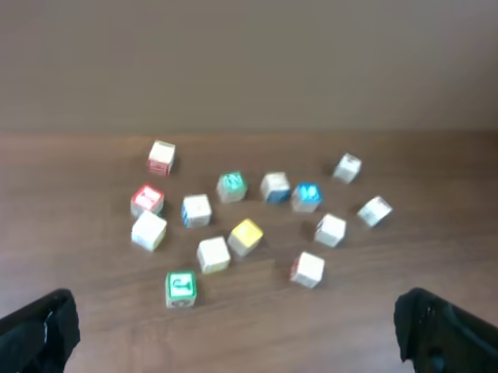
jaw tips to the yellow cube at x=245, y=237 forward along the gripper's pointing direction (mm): 278
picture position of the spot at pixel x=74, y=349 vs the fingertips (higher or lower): lower
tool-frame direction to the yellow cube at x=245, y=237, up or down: down
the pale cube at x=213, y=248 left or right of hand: left
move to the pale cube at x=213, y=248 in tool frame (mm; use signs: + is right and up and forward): -34, -169, +258
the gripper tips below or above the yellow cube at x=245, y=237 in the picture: below
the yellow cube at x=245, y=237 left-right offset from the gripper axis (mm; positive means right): +4
